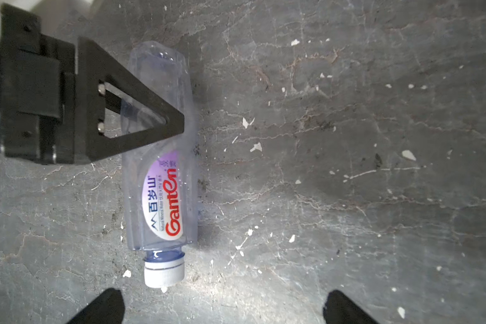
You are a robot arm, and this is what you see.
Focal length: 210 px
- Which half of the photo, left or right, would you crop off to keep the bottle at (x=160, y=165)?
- right
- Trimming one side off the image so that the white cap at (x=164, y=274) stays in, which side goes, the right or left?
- right
